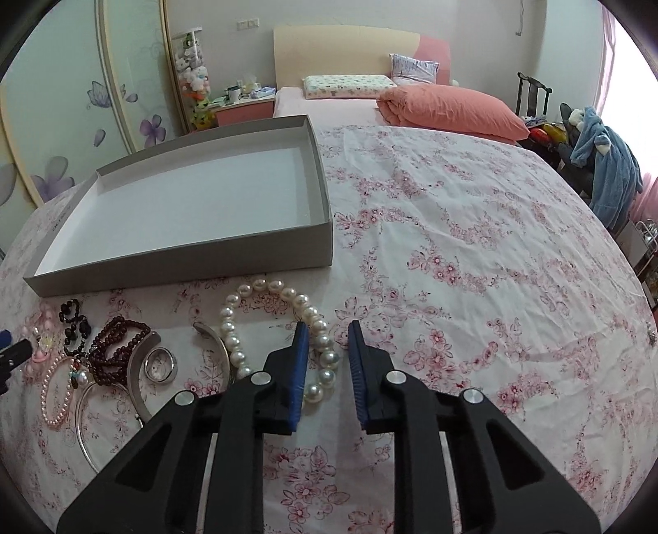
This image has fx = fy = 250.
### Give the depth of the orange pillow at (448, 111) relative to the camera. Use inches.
The camera sees the orange pillow at (448, 111) at a depth of 33.0 inches.

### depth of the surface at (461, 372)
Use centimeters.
Along the camera's viewing axis, the surface at (461, 372) is 11.1 centimeters out.

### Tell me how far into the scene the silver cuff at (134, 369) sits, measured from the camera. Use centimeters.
From the lens, the silver cuff at (134, 369) is about 10.5 centimeters away.

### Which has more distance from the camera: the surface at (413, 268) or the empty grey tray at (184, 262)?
As for the empty grey tray at (184, 262) and the surface at (413, 268), the farther away is the surface at (413, 268).

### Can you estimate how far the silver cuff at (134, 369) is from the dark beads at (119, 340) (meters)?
The dark beads at (119, 340) and the silver cuff at (134, 369) are 0.030 meters apart.

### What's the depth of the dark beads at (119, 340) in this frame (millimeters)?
Looking through the camera, the dark beads at (119, 340) is about 118 millimeters away.

